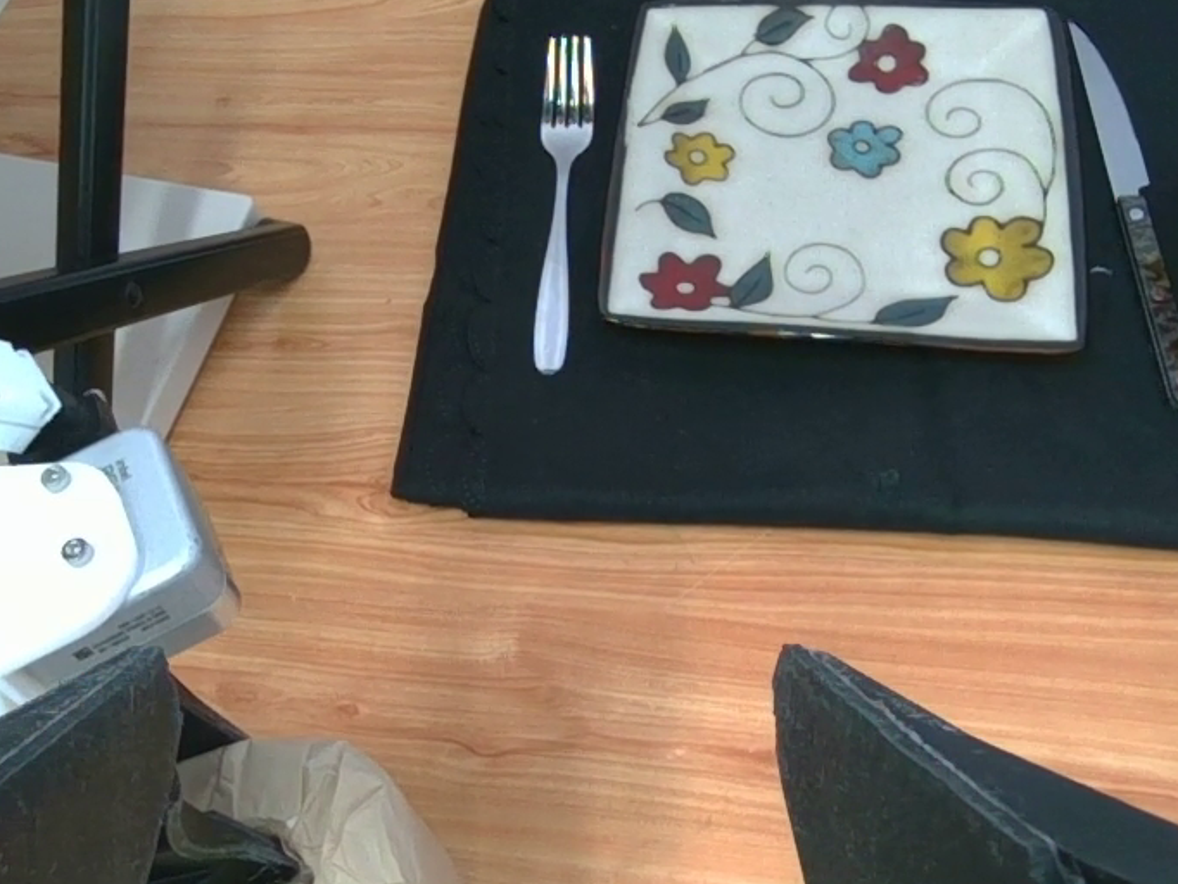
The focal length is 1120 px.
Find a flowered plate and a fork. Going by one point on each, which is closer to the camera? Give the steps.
Flowered plate: pixel (845, 190), depth ~ 53.3 cm
Fork: pixel (569, 57), depth ~ 58.9 cm
Comparison: 53.3 < 58.9
Closer: flowered plate
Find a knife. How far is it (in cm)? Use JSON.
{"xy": [1106, 104], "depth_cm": 54.3}
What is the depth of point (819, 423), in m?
0.484
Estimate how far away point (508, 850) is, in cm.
43.3
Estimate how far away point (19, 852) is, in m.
0.102
